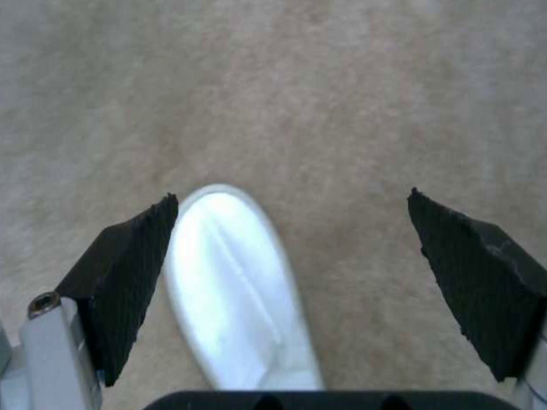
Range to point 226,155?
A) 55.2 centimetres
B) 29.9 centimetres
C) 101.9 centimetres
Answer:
B) 29.9 centimetres
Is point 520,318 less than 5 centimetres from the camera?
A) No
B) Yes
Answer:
A) No
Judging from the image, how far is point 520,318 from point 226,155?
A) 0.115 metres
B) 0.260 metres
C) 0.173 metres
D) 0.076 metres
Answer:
B) 0.260 metres
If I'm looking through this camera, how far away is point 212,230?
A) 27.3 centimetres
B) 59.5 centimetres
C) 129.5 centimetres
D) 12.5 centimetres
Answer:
A) 27.3 centimetres
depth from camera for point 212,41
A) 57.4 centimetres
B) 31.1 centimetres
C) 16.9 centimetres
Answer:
B) 31.1 centimetres
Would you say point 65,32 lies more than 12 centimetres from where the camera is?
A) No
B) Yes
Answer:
B) Yes
